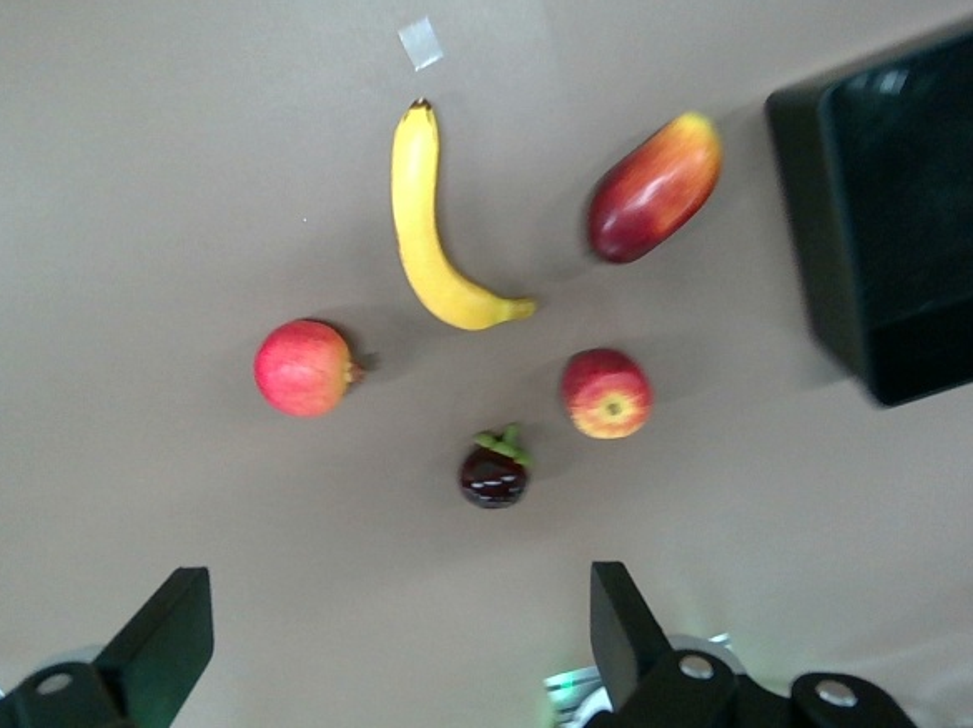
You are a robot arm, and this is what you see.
in-hand camera vertical offset from the gripper axis to the banana at pixel (x=461, y=303):
up by 57 mm
TCP to the banana at pixel (x=461, y=303) along tool axis:
359 mm
jaw tips to the small pale scrap at pixel (x=419, y=42) forward along the approach axis:
334 mm
hand lateral shift for the banana at pixel (x=461, y=303):
right by 22 mm
the small red apple at pixel (x=604, y=386) left/right of gripper:
right
Up/down to aim the gripper at the small pale scrap at pixel (x=419, y=42) (camera frame):
up
forward gripper travel left to the small red apple at pixel (x=604, y=386):
338 mm
